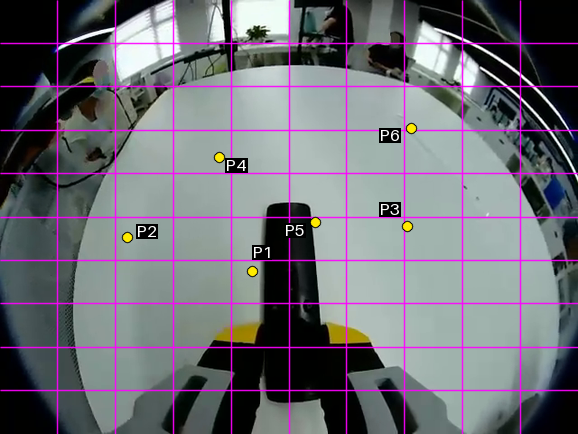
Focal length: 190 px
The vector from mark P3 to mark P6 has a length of 265 millimeters.
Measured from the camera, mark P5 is 164 millimeters away.
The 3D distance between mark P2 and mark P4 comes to 145 millimeters.
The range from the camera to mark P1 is 141 millimeters.
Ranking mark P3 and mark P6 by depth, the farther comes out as mark P6.
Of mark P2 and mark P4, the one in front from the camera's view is mark P2.
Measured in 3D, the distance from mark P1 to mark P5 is 67 millimeters.
